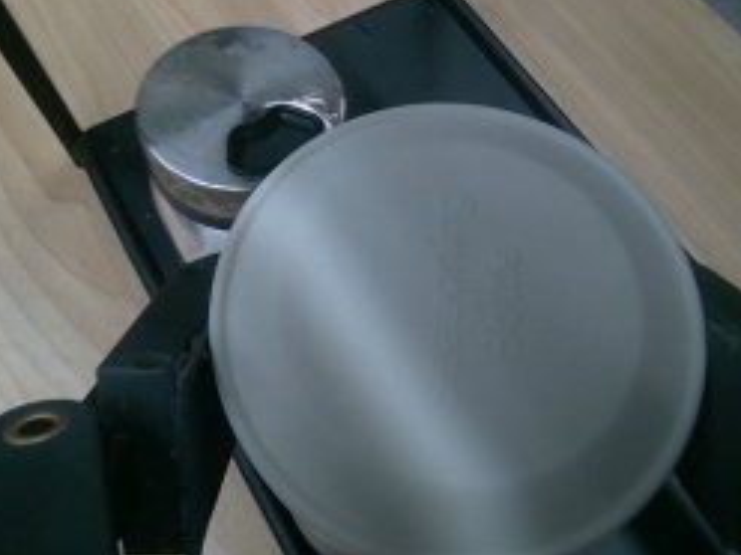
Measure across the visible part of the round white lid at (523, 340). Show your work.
Physical size ≈ 5.5 cm
Edges: (213, 340), (703, 340)
Size in the image = 703 - 213 = 490 px
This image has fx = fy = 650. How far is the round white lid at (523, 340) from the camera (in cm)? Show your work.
Distance from the camera = focal length * physical size / size in the image = 650 * 5.5 / 490 = 7.3 cm
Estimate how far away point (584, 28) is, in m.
0.358
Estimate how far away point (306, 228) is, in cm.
7.3
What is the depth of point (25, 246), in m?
0.280
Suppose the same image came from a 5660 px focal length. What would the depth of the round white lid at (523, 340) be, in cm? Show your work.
Distance from the camera = focal length * physical size / size in the image = 5660 * 5.5 / 490 = 63.5 cm
